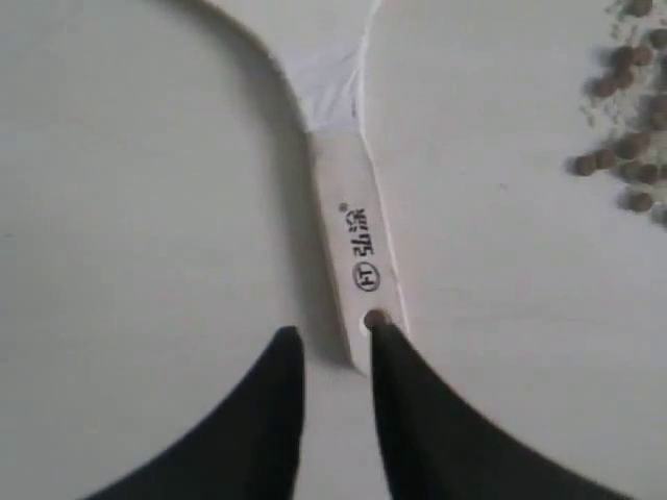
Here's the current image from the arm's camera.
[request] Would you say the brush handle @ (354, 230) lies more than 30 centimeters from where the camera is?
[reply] no
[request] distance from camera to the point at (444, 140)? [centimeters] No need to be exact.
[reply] approx. 20 centimeters
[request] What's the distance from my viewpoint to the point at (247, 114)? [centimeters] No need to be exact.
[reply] approx. 20 centimeters
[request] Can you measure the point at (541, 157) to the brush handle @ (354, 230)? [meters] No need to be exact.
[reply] approx. 0.08 meters
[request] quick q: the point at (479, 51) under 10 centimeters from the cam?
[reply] no
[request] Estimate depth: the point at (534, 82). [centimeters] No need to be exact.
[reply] approx. 20 centimeters
